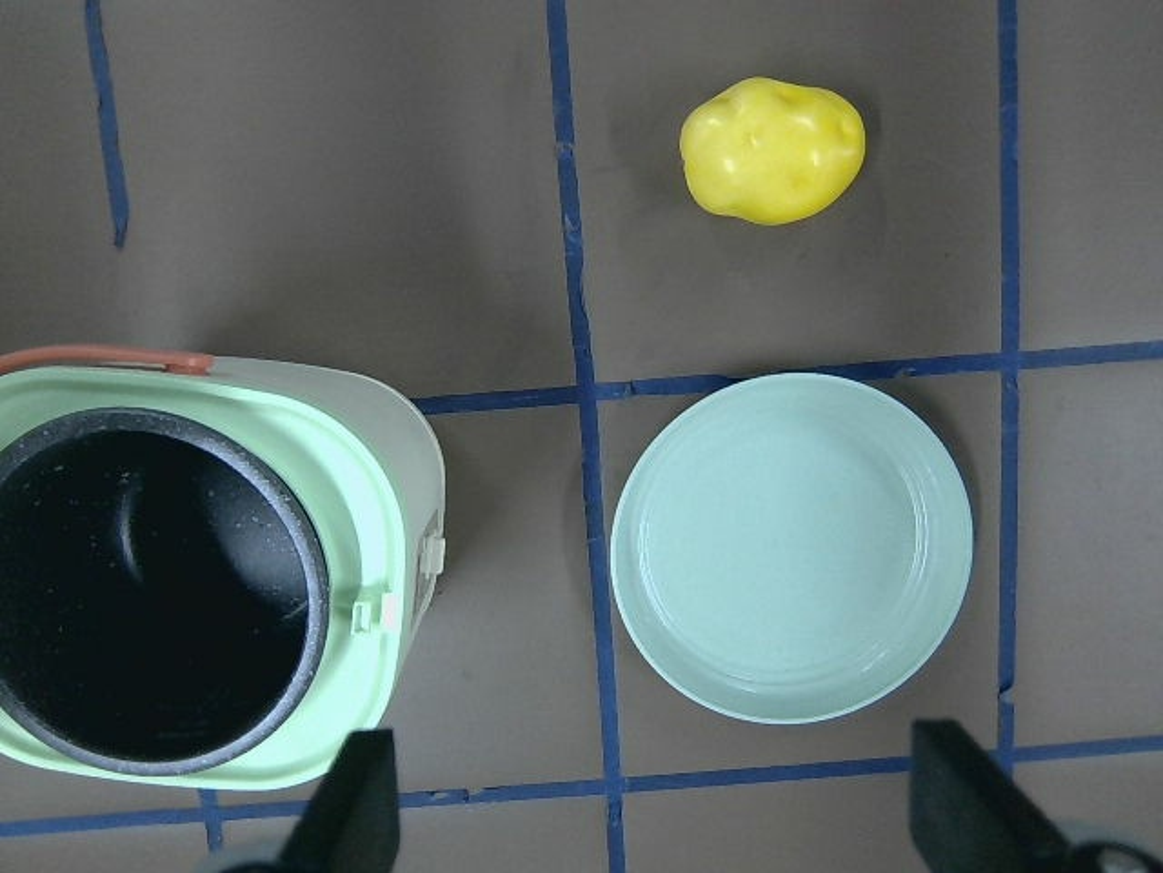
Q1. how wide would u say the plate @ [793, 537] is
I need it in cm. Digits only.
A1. 20.4

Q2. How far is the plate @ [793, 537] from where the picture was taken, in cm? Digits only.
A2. 48.2

